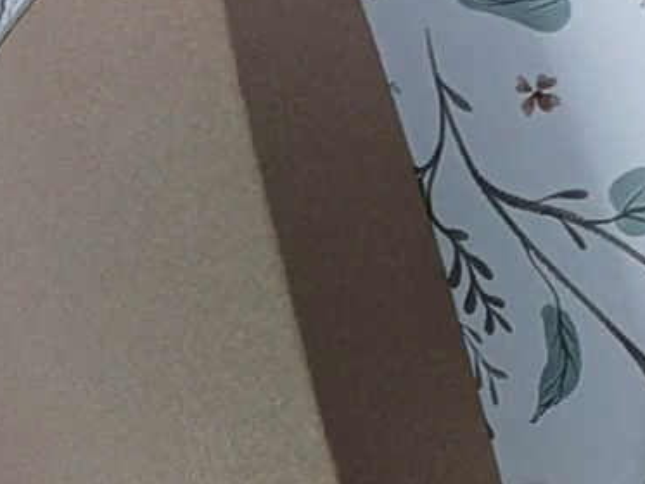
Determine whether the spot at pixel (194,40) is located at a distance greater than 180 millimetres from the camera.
no
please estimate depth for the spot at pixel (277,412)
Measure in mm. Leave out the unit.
94
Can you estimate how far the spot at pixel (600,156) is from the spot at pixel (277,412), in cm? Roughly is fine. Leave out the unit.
9
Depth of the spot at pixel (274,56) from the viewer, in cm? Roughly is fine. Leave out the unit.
11
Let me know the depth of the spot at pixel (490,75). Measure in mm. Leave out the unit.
135
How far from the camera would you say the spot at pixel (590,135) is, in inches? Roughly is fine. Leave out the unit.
5
